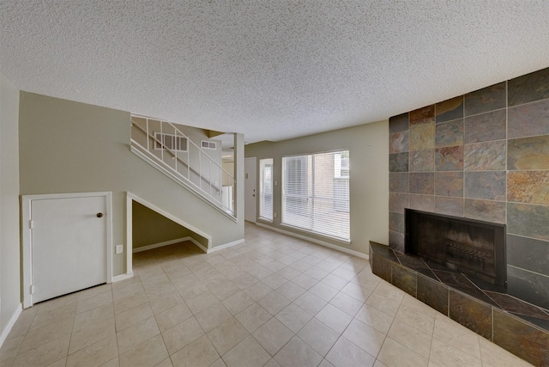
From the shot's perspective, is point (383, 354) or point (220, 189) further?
point (220, 189)

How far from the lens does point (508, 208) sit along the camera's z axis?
1874 millimetres

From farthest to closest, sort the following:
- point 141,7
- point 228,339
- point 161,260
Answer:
point 161,260 > point 228,339 > point 141,7

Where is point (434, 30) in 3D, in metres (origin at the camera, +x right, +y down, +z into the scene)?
(1.04, -0.99, 1.18)

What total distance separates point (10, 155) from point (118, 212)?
3.67 feet

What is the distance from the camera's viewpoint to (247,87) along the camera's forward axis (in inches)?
76.5

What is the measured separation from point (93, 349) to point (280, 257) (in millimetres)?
2429

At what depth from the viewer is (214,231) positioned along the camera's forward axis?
3584mm

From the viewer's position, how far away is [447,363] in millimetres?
1438

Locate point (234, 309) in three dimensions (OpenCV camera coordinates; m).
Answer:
(-0.44, 1.40, 2.03)

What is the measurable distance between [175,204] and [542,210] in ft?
14.3

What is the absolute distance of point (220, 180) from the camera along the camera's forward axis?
466 cm

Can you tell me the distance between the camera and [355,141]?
11.1 feet

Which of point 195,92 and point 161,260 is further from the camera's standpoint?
point 161,260

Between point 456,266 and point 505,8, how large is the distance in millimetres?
2608

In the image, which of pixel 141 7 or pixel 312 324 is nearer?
pixel 141 7

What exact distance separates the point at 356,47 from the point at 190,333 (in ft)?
9.20

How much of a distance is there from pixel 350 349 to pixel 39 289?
3400mm

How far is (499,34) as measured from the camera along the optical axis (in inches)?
47.8

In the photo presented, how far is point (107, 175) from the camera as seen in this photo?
8.18ft

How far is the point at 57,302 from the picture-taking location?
2.14 meters

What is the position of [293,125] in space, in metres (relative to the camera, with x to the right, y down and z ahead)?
(0.35, -1.06, 3.32)

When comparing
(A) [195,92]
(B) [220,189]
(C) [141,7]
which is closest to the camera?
(C) [141,7]
